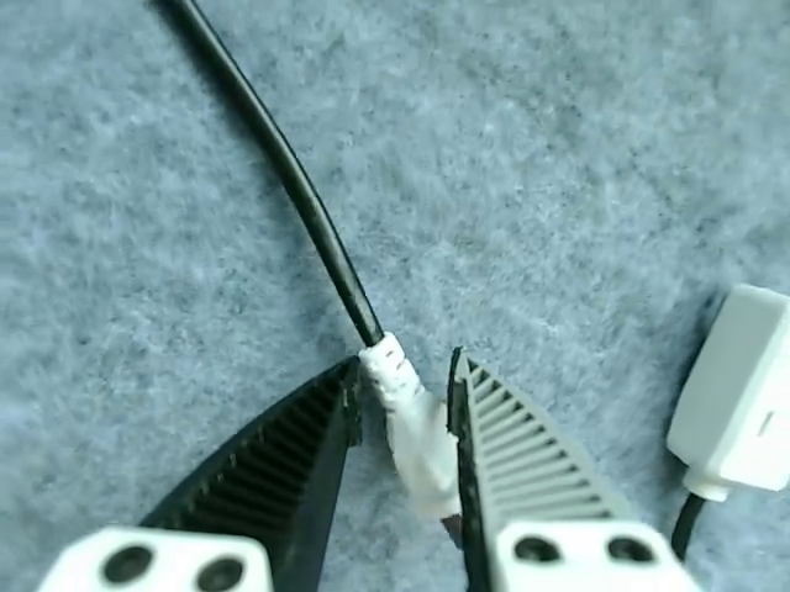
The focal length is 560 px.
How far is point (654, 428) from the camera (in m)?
0.152
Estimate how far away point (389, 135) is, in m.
0.122
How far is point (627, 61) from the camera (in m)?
0.133
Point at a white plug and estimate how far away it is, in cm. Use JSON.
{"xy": [731, 422], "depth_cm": 13.6}
